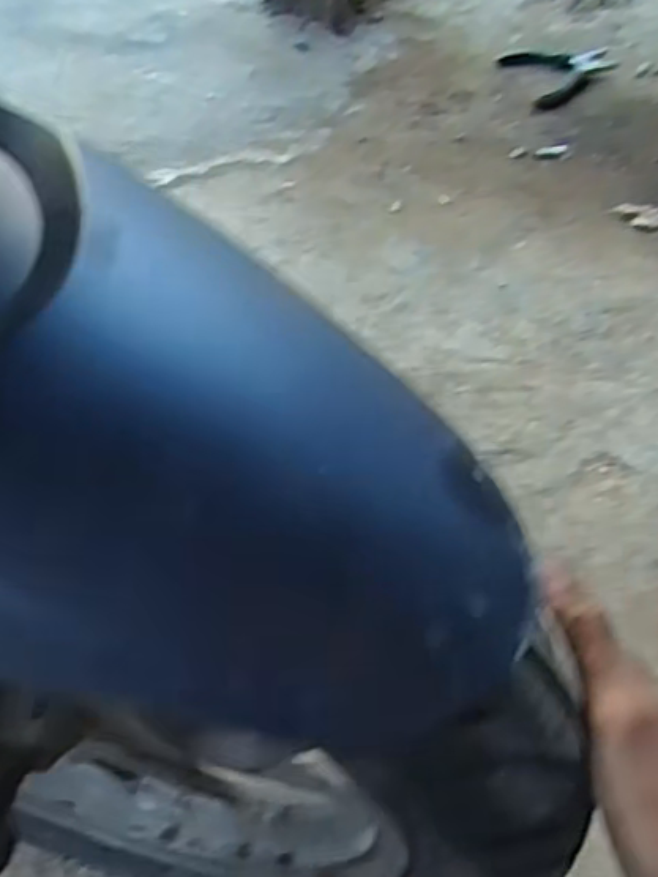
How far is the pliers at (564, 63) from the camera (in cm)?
121.2
